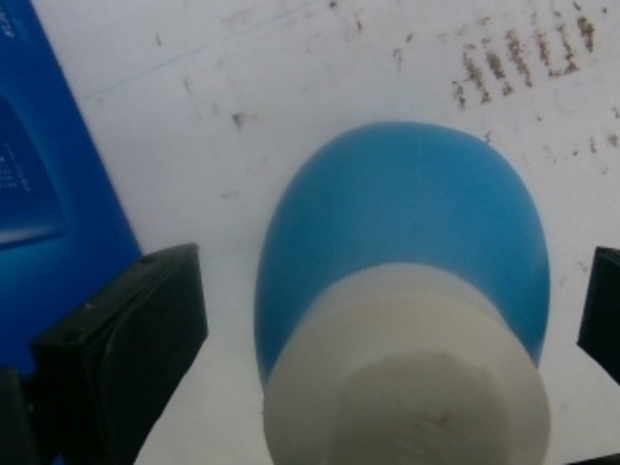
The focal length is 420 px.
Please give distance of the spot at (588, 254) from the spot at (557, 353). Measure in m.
About 0.060 meters apart.

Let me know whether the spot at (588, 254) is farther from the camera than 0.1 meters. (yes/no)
Yes

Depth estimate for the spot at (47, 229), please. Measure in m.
Approximately 0.199 meters.

